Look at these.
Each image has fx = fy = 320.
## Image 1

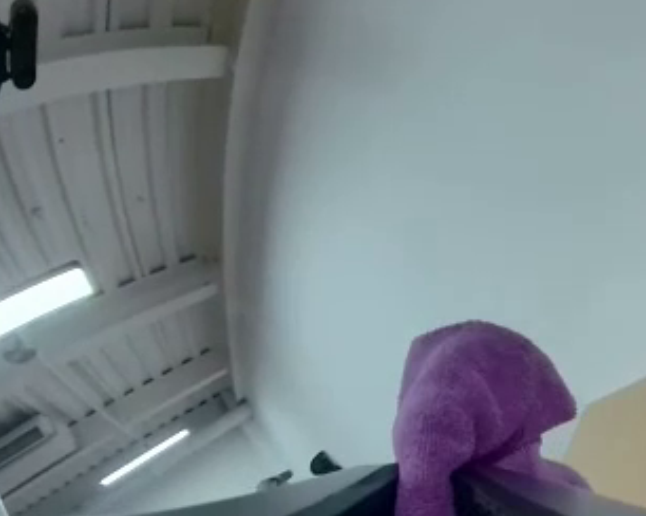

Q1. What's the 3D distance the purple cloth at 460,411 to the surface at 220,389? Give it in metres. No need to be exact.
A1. 4.1

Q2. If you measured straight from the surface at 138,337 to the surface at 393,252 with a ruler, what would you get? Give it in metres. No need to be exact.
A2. 2.4

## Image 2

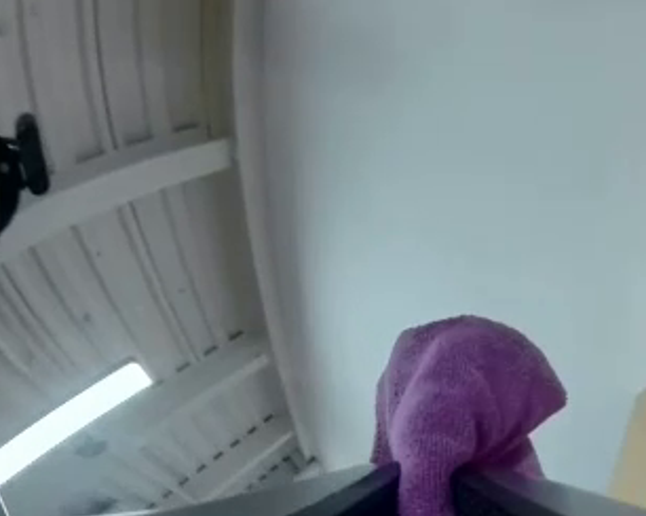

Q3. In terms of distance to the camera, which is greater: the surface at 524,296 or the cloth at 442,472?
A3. surface at 524,296

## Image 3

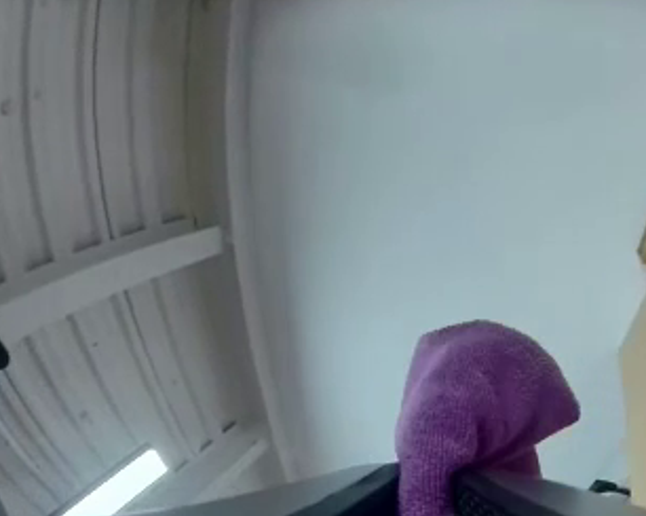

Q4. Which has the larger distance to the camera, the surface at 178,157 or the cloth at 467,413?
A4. surface at 178,157

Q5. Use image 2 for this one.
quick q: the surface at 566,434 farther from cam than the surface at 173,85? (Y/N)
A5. N.

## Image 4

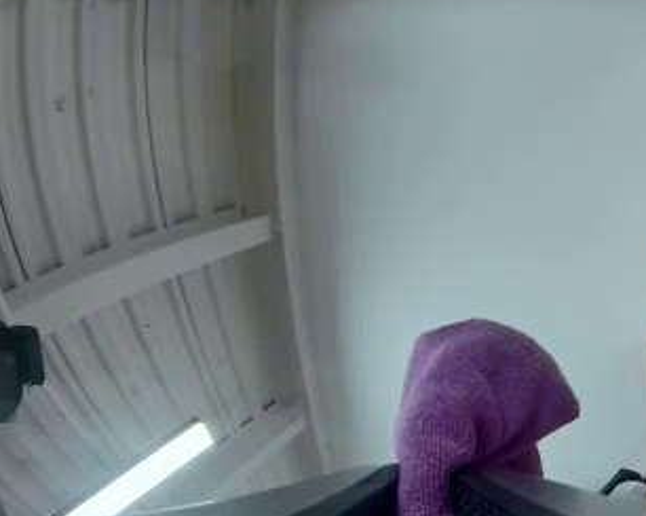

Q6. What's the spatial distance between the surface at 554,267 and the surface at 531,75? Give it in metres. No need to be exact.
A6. 0.6

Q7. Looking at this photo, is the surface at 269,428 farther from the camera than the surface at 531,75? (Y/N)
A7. Y.

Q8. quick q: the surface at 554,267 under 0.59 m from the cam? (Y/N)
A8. N.

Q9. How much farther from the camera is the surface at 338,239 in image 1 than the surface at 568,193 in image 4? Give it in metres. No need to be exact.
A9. 0.5

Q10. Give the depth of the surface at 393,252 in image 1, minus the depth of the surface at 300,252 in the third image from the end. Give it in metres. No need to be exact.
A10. -0.6

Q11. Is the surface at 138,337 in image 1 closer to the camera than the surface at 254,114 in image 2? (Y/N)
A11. N.

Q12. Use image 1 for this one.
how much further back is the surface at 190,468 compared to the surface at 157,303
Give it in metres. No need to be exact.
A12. 1.0

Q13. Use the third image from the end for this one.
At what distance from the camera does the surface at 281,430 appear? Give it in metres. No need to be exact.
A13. 3.2

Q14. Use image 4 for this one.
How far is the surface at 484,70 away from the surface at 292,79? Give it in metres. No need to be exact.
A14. 0.9

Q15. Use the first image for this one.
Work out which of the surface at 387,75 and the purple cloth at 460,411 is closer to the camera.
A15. purple cloth at 460,411

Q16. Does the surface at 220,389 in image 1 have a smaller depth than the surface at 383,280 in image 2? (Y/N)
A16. N.

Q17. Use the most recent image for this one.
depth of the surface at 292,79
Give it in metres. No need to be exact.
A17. 1.5

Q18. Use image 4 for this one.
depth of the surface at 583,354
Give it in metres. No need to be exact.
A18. 0.8

